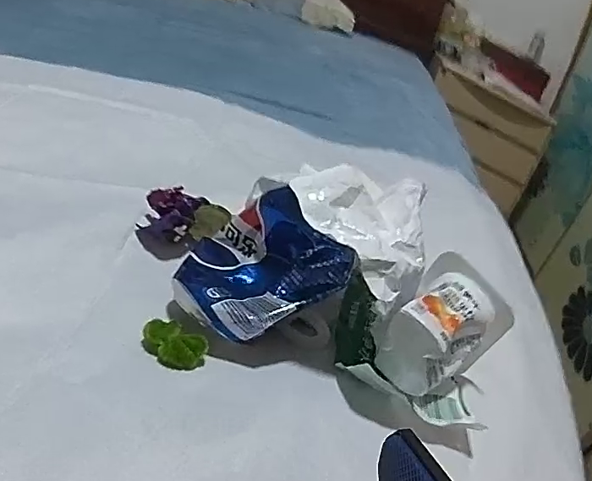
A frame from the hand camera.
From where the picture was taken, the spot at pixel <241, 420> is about 248mm away.
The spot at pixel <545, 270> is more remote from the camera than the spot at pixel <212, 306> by 1445mm.
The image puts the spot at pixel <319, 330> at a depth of 307mm.
